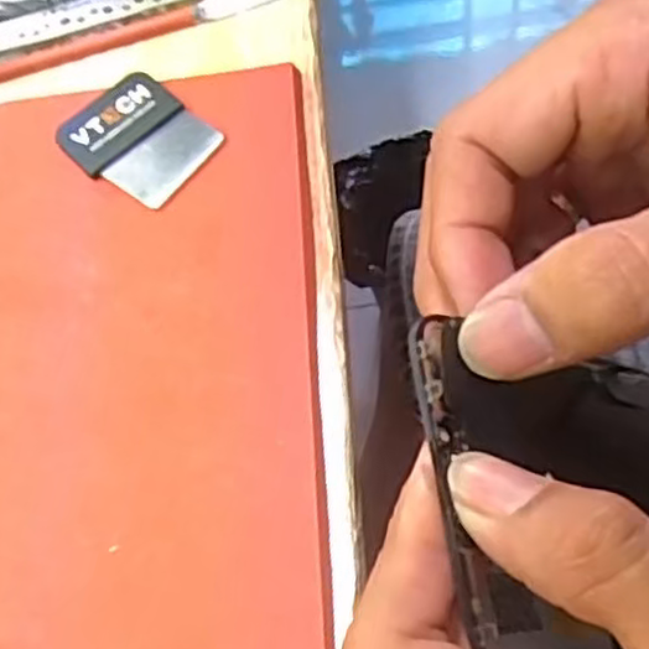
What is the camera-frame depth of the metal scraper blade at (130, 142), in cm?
29.2
